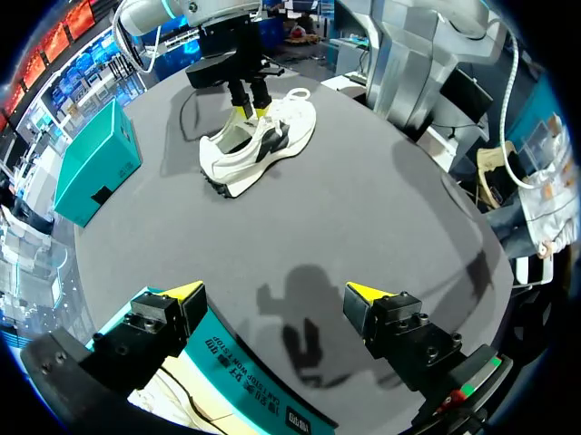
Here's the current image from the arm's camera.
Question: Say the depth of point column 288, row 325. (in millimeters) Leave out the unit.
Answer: 268

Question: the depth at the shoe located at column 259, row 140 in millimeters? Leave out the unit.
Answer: 302

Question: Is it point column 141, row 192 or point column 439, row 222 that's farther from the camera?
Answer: point column 141, row 192

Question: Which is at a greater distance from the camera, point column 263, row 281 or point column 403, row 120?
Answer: point column 403, row 120

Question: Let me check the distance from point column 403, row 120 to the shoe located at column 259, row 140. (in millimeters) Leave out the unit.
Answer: 751

